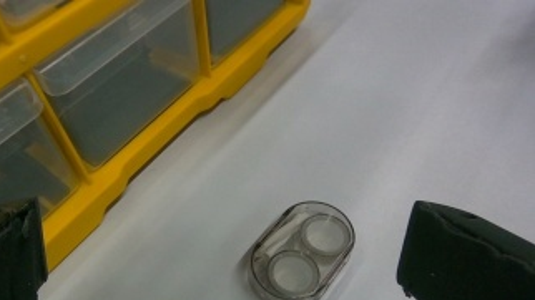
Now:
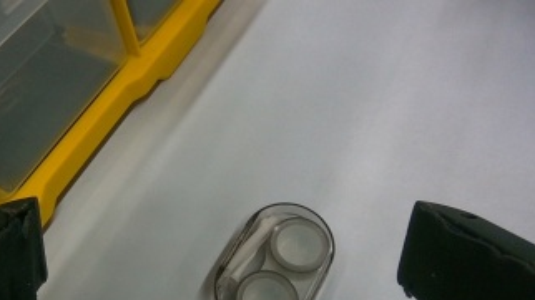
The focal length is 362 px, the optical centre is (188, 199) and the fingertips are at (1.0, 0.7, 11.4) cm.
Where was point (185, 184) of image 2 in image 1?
[234, 181]
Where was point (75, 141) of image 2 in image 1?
[150, 136]
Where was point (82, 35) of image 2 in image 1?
[165, 56]
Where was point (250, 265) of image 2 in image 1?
[283, 246]
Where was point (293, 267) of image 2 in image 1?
[318, 251]
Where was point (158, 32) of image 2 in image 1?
[227, 60]
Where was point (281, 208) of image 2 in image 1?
[313, 205]
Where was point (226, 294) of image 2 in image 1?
[261, 264]
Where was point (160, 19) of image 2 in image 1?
[229, 50]
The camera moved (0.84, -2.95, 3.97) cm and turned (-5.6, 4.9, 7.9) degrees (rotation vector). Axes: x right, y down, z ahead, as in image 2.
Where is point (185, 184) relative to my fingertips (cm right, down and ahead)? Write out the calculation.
Same point in image 1: (234, 181)
Lens distortion: small
Without the rotation = (234, 181) rotated by (5.6, -4.9, -7.9) degrees = (198, 142)
Shift in y = 142 - 184 = -42 px
Pixels from centre = 142 - 199 = -57 px
Depth = (focal length * move down - pixels from centre * move ahead) / shift = (362 * (-2.95) - (-57) * 3.97) / (-42) = (-1067.9 - (-226.29)) / (-42) = -841.61 / (-42) = 20.0 cm
Right of the camera = (x - centre x) * depth / focal length = (185 - 188) * 20.0 / 362 = -0.2 cm
Down from the camera = (y - centre y) * depth / focal length = (184 - 199) * 20.0 / 362 = -0.8 cm
Offset = (right, down, depth) - fingertips = (-0.2, -0.8, 20.0) - (1.0, 0.7, 11.4) = (-1.2, -1.5, 8.6) cm
Between the fingers? no
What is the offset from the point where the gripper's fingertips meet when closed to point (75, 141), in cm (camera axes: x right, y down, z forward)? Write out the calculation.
Same point in image 1: (150, 136)
Lens distortion: small
Without the rotation = (150, 136) rotated by (5.6, -4.9, -7.9) degrees = (106, 106)
Shift in y = 106 - 141 = -35 px
Pixels from centre = 106 - 199 = -93 px
Depth = (focal length * move down - pixels from centre * move ahead) / shift = (362 * (-2.95) - (-93) * 3.97) / (-35) = (-1067.9 - (-369.21)) / (-35) = -698.69 / (-35) = 20.0 cm
Right of the camera = (x - centre x) * depth / focal length = (75 - 188) * 20.0 / 362 = -6.2 cm
Down from the camera = (y - centre y) * depth / focal length = (141 - 199) * 20.0 / 362 = -3.2 cm
Offset = (right, down, depth) - fingertips = (-6.2, -3.2, 20.0) - (1.0, 0.7, 11.4) = (-7.2, -3.9, 8.6) cm
Between the fingers? no
